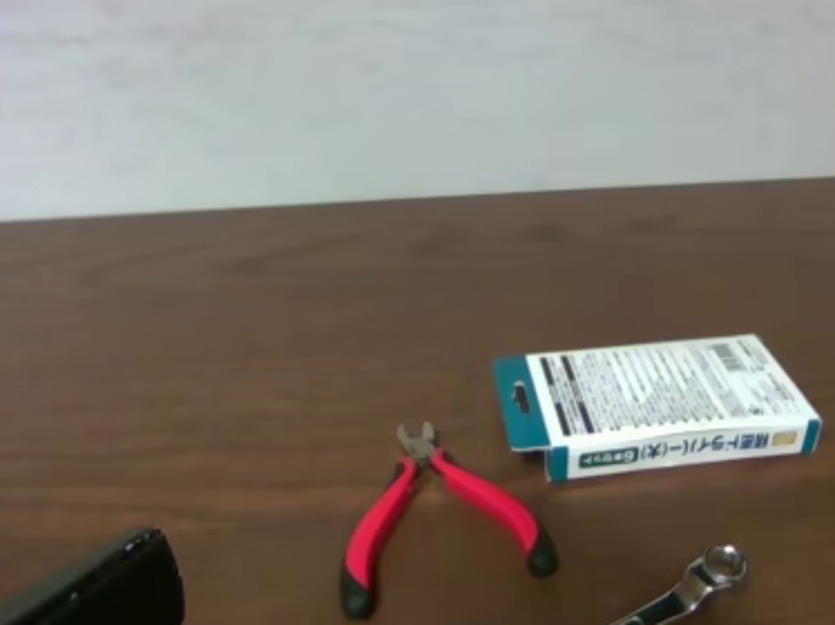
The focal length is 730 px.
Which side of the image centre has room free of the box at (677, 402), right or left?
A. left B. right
A
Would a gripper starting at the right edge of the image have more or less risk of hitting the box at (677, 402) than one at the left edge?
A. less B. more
B
